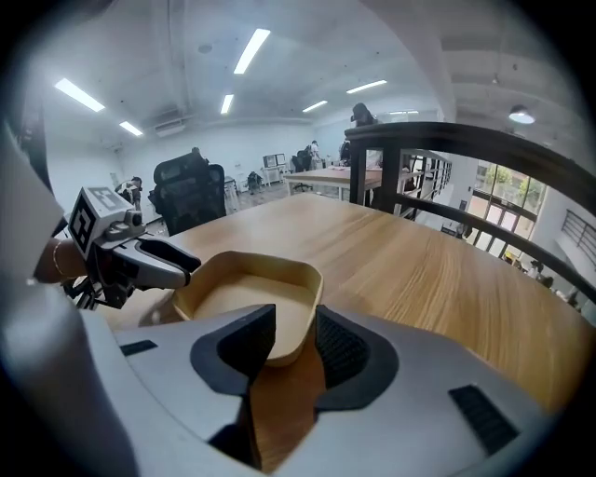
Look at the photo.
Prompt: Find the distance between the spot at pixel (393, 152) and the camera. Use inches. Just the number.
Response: 14.2

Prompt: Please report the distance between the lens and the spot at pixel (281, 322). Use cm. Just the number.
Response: 14.1

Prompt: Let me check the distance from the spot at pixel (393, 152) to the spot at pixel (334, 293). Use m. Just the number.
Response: 0.477

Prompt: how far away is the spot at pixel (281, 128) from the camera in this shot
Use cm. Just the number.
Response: 504.3

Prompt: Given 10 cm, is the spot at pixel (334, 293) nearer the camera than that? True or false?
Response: false

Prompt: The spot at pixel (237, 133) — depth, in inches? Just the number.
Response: 175.3

